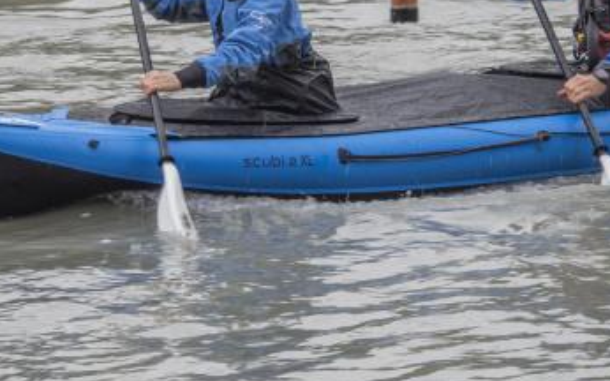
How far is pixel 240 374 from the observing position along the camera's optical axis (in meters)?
12.8

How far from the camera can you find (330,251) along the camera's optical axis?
14857 millimetres

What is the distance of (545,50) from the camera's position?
20.3 m

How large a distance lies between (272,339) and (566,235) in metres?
1.94

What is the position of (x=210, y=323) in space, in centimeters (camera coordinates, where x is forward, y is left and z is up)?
(1366, 27, -39)

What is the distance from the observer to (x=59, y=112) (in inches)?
633

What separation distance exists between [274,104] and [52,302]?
1919 millimetres

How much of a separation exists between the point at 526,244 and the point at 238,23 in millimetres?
1337

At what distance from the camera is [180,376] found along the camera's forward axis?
42.0 ft

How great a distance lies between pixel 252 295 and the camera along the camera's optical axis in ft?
46.3

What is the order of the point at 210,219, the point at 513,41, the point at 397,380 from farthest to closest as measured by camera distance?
the point at 513,41 > the point at 210,219 > the point at 397,380

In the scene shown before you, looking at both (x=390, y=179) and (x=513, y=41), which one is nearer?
(x=390, y=179)

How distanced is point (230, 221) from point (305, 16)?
618cm

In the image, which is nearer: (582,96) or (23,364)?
(23,364)

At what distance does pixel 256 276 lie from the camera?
14.5m

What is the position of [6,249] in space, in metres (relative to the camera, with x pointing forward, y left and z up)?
(15.11, 0.96, -0.19)

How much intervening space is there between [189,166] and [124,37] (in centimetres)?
561

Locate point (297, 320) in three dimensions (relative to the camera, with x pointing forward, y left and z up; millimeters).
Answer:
(13672, 23, -376)

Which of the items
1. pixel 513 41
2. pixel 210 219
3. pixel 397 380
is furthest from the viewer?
pixel 513 41

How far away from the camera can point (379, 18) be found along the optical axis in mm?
21491

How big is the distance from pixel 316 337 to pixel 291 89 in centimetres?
247

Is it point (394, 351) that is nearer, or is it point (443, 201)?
point (394, 351)

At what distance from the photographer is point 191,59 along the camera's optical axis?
20.2 metres
